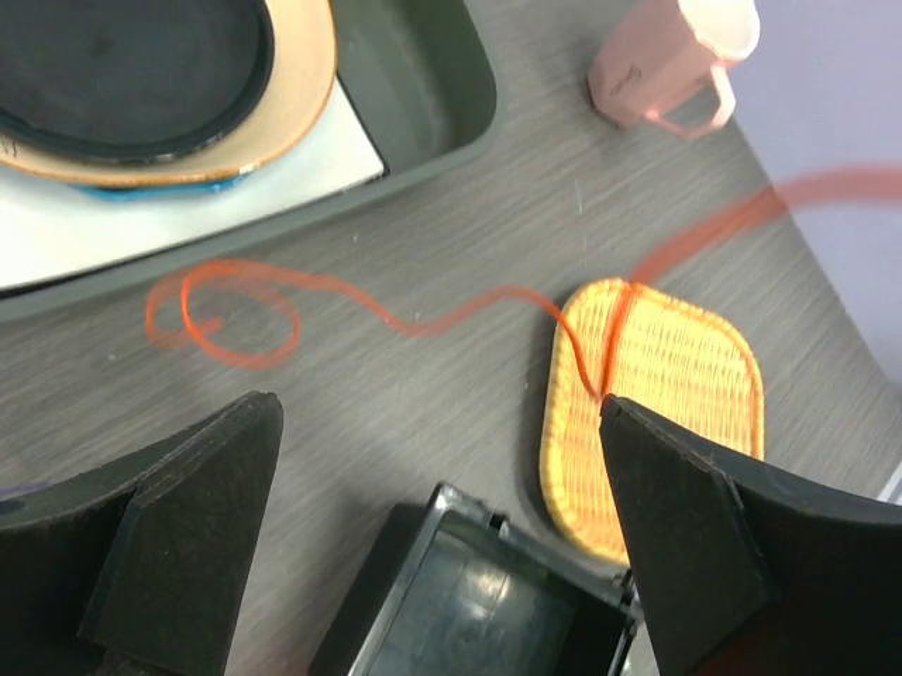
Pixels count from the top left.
(1) With 100 mm more along my pointing direction, would I still be short of the pink mug? True or false?
Solution: True.
(2) The dark rounded tray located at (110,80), left or right of the fingertips, and how much? Roughly is fine.
Solution: Left 159 mm.
(3) How far left or right of the fingertips is the pink mug? Roughly is fine.
Solution: Right 161 mm.
(4) How much reach is still needed along the approach axis to get level with the dark rounded tray? Roughly is fine.
Solution: Roughly 183 mm.
